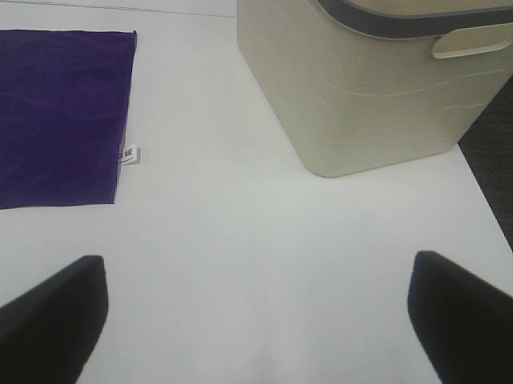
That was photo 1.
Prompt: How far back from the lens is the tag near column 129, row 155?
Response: 0.46m.

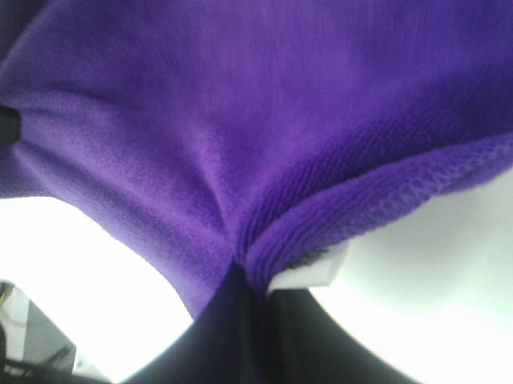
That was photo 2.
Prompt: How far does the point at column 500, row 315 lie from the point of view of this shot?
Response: 0.16m.

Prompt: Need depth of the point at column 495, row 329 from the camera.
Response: 0.16m.

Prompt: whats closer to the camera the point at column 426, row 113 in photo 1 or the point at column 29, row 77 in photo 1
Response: The point at column 426, row 113 in photo 1.

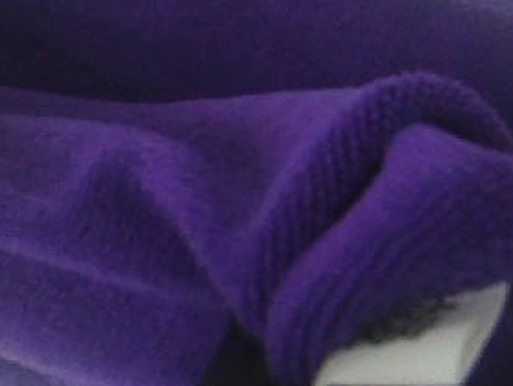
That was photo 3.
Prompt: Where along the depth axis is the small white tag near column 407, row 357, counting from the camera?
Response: 0.10m.

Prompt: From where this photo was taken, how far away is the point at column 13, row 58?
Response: 0.22m.

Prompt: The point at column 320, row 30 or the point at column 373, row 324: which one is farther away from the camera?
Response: The point at column 320, row 30.

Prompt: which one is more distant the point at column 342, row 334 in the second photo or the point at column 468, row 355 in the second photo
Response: The point at column 468, row 355 in the second photo.

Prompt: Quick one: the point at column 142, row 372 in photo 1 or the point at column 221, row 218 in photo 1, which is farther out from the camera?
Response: The point at column 221, row 218 in photo 1.

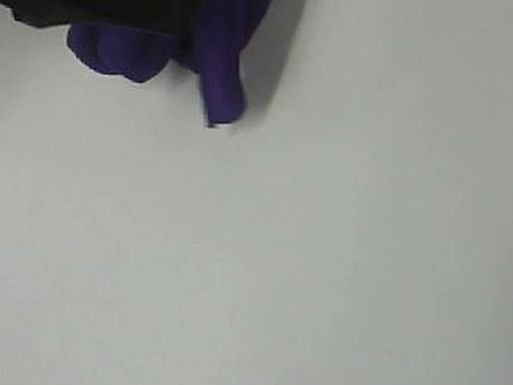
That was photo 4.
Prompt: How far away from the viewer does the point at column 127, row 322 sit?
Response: 0.46m.

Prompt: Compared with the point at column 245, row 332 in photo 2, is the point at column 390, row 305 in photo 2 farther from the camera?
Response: Yes.

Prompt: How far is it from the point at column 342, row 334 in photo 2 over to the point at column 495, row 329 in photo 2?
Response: 0.12m.

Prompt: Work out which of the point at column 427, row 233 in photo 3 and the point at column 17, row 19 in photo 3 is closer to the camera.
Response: The point at column 427, row 233 in photo 3.

